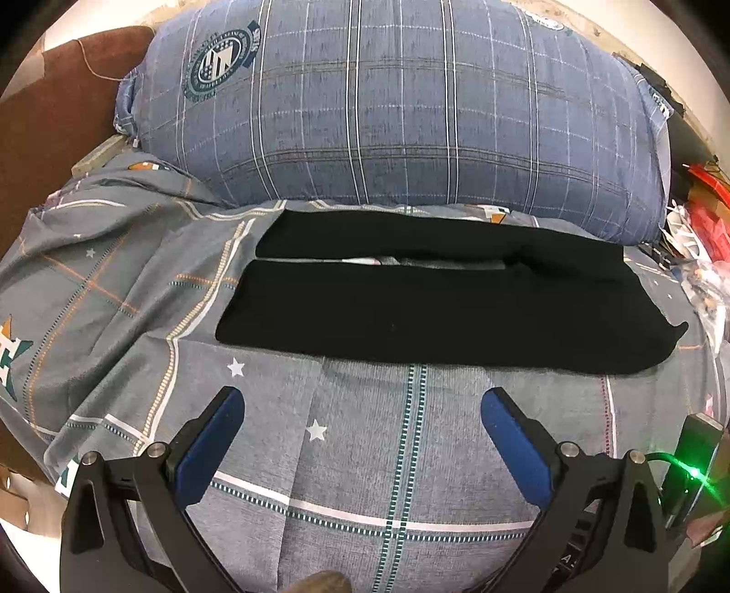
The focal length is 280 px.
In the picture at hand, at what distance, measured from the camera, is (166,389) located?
215 mm

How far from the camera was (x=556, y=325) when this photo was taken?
242mm

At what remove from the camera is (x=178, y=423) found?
195 millimetres

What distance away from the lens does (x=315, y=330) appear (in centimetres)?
25.0

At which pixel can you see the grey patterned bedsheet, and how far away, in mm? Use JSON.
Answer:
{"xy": [356, 456], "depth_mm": 190}

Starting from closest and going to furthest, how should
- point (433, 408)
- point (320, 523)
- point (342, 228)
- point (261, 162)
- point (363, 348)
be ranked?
point (320, 523), point (433, 408), point (363, 348), point (342, 228), point (261, 162)

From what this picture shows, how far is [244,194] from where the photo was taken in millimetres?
443

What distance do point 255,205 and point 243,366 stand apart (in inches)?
12.72

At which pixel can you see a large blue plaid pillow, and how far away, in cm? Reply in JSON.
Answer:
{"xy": [402, 105], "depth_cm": 35.6}

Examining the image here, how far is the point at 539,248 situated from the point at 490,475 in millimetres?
268

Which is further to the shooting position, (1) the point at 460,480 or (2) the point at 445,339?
(2) the point at 445,339

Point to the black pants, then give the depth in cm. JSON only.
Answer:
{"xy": [434, 315], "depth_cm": 25.7}

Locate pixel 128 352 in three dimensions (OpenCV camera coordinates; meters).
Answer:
(-0.259, 0.051, 0.227)

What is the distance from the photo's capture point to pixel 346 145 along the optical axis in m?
0.394

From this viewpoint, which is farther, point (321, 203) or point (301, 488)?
point (321, 203)

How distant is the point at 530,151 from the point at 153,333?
62.2 cm

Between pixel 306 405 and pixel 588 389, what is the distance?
0.278 metres

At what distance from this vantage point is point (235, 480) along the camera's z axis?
0.172 m

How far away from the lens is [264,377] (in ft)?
0.748

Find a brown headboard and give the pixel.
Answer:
(50,114)

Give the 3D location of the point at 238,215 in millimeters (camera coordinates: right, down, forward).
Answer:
(-205, -150, 414)
